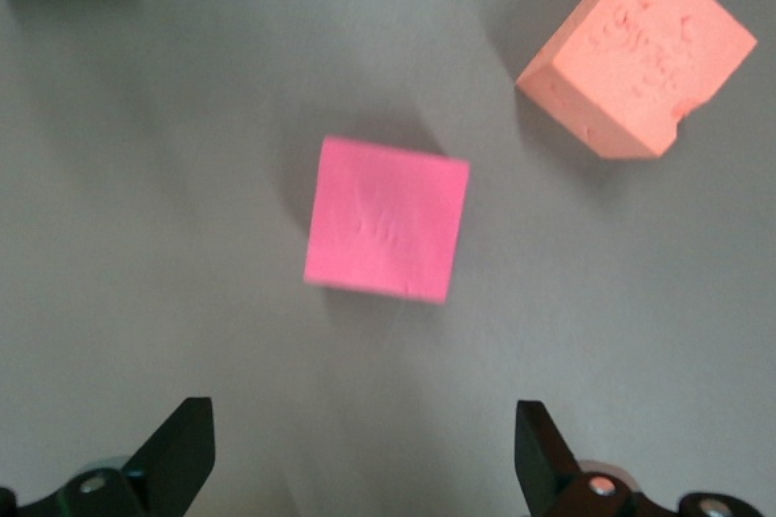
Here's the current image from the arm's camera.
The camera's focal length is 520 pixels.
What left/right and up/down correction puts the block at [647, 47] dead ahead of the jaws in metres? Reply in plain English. Move 0.112 metres right and 0.136 metres up.
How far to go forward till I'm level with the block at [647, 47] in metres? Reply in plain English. About 0.054 metres.
